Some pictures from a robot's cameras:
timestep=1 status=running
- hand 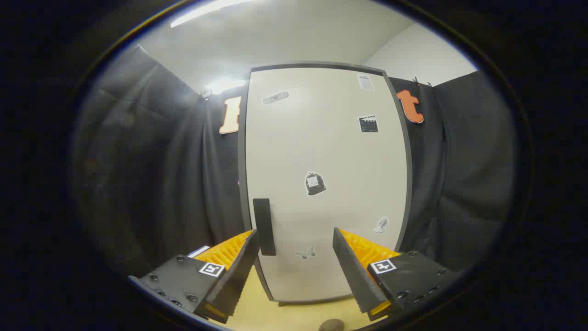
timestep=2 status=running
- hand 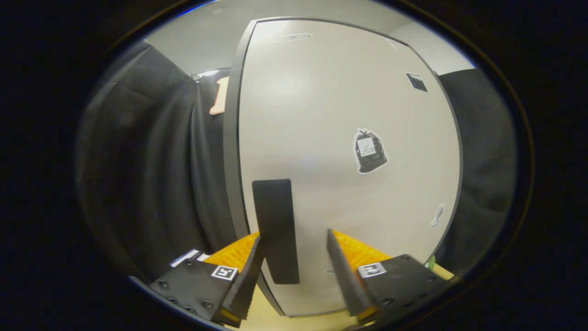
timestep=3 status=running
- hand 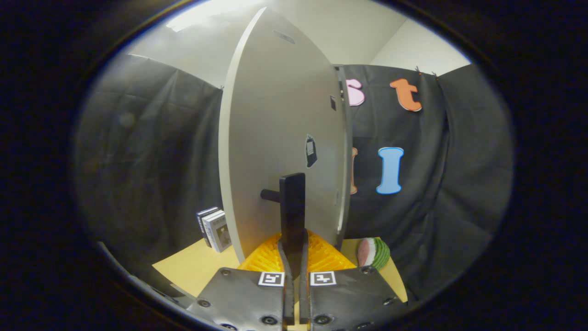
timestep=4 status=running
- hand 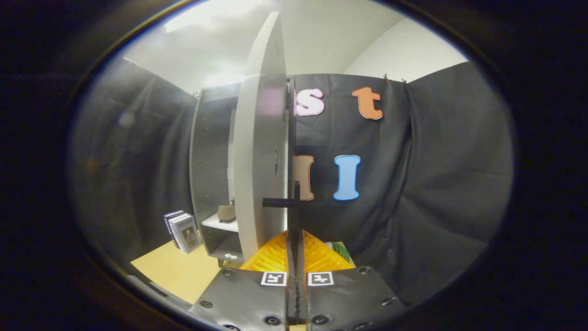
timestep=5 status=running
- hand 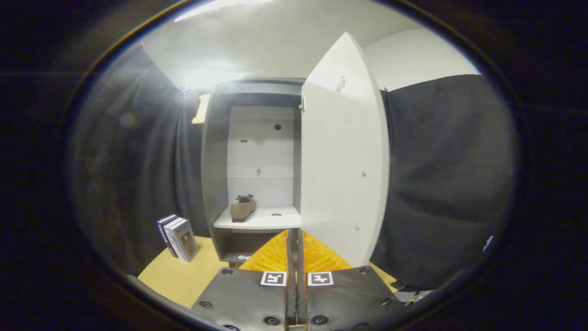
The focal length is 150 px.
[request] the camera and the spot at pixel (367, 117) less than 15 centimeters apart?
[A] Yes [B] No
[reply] [B]
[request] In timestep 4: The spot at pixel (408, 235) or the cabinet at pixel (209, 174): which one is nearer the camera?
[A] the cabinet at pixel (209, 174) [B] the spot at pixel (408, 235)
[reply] [A]
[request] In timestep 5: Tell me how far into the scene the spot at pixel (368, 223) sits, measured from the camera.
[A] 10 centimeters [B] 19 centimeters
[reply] [B]
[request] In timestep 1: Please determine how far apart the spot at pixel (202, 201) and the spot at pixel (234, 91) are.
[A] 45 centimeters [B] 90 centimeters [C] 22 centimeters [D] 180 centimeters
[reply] [B]
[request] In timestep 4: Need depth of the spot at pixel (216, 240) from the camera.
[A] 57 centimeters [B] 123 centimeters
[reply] [A]
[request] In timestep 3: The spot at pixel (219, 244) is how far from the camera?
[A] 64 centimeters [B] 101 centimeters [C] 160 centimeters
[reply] [A]
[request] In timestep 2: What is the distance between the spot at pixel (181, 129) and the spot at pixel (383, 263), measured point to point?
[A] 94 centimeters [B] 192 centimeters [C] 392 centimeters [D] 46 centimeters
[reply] [A]
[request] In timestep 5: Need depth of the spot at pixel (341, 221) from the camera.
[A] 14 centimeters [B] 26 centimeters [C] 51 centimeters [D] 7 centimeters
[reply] [B]
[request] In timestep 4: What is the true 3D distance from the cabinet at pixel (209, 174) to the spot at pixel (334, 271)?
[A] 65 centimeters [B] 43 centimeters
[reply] [A]
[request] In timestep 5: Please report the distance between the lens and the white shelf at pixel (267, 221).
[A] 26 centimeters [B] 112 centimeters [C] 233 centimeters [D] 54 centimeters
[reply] [D]
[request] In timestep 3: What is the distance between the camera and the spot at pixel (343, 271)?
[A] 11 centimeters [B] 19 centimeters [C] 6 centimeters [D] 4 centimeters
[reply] [C]
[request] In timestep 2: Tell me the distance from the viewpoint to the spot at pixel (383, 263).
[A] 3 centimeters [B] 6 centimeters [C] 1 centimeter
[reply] [B]
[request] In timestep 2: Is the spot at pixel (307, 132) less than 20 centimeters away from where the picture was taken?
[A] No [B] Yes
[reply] [B]
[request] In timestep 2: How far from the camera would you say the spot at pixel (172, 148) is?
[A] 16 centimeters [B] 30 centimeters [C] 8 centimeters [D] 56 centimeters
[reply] [D]
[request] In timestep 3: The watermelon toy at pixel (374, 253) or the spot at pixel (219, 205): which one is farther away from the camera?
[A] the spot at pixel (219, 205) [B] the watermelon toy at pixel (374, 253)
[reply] [A]
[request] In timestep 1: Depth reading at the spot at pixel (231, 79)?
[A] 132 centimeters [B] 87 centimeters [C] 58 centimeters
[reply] [B]
